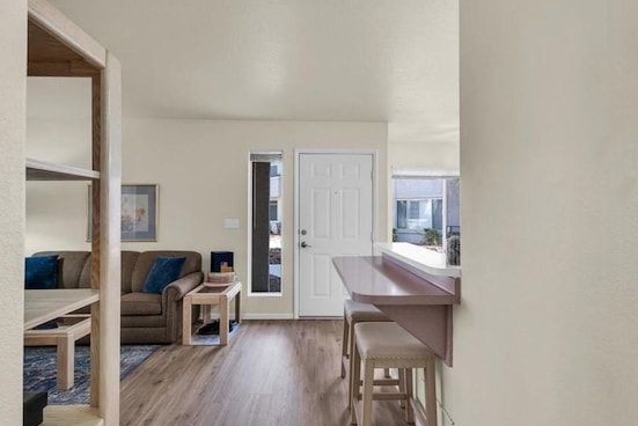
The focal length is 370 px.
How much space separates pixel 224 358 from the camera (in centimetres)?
337

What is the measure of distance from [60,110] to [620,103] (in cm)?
505

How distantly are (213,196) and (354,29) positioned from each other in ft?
9.40

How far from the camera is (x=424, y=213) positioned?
7.25 metres

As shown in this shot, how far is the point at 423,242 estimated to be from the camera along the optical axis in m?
7.09

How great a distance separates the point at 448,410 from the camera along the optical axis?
5.67ft

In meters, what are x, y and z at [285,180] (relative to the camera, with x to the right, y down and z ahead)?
(-0.41, -0.41, 4.46)

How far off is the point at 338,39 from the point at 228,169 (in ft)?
8.24

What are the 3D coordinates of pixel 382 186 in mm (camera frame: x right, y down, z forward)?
(780, -323, 4451)

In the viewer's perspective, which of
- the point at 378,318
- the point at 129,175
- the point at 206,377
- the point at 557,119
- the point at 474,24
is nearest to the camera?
the point at 557,119

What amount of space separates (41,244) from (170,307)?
213cm

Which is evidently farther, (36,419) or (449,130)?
(449,130)

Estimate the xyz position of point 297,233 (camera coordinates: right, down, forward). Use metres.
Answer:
(-0.27, 0.24, 4.47)

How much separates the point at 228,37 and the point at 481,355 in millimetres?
2285

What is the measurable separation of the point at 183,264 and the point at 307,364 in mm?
1839

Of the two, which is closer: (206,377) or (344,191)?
(206,377)

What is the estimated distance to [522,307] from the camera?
3.52 ft

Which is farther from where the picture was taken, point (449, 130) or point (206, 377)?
point (449, 130)

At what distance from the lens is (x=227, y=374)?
9.96 feet

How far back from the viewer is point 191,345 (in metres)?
3.67

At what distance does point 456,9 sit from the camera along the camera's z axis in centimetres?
201

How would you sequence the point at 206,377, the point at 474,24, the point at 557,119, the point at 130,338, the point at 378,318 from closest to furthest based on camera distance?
the point at 557,119 < the point at 474,24 < the point at 378,318 < the point at 206,377 < the point at 130,338

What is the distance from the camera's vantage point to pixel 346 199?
4508 mm
